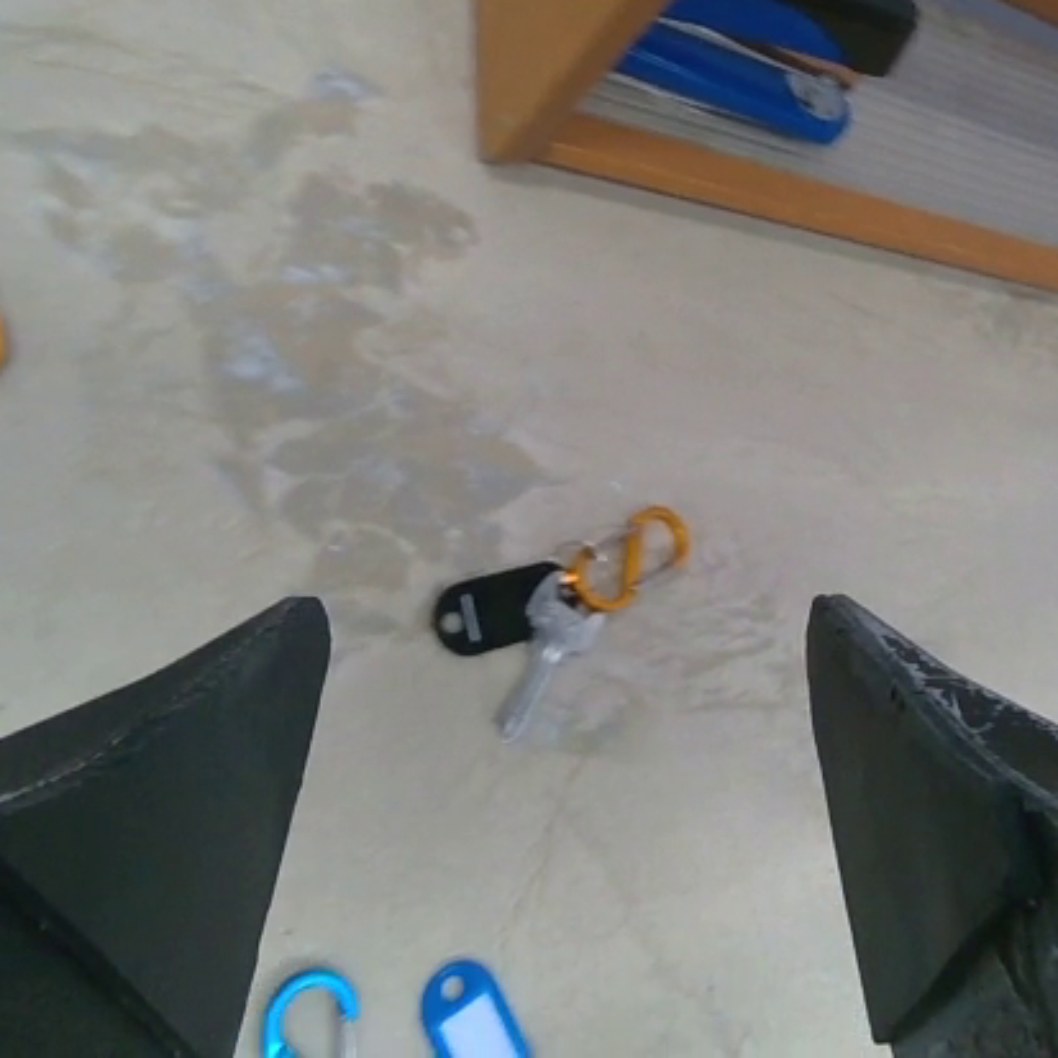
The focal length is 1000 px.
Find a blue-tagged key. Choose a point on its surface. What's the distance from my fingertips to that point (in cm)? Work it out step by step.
Where the fingertips would meet: pixel (564, 619), depth ~ 14.8 cm
Blue-tagged key: pixel (467, 1018), depth ~ 26.4 cm
Ahead = object depth - fingertip depth = 26.4 - 14.8 = 11.6 cm
Right of the fingertips ~ -3.3 cm
Down from the fingertips ~ 12.7 cm
Distance = sqrt(ahead**2 + right**2 + down**2) = sqrt(11.6**2 + (-3.3)**2 + 12.7**2) = 17.5 cm
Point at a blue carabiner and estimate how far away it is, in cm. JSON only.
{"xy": [318, 979], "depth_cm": 24.7}
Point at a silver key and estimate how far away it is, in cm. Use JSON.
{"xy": [564, 634], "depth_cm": 31.0}
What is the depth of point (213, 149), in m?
0.296
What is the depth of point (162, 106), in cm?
29.1
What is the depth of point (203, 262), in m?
0.285
